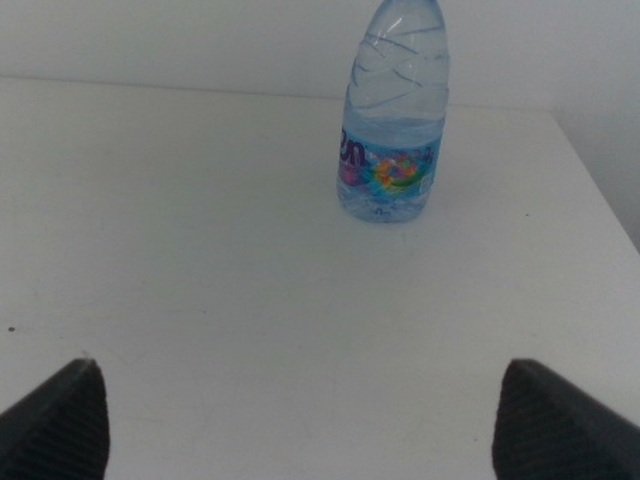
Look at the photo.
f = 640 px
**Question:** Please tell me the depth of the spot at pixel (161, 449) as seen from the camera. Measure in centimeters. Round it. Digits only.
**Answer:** 29

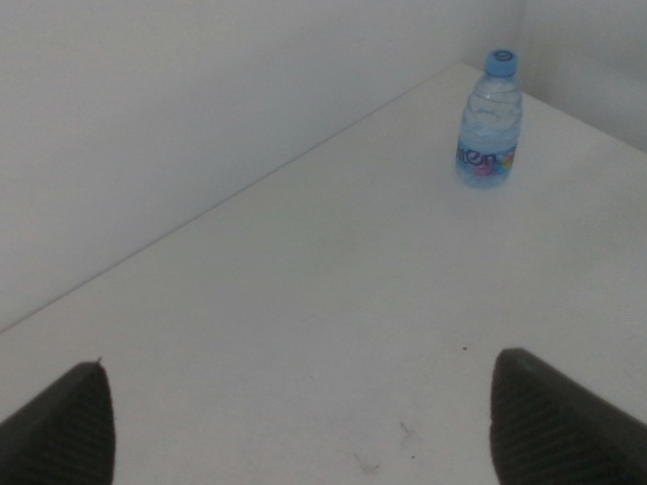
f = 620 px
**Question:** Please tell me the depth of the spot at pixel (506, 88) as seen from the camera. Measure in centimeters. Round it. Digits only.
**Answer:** 66

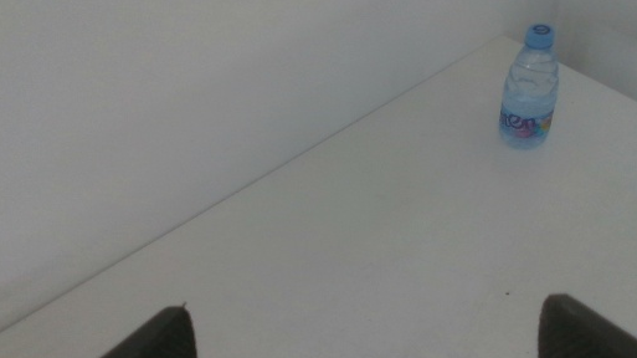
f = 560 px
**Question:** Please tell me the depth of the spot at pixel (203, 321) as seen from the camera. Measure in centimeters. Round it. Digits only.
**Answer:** 64

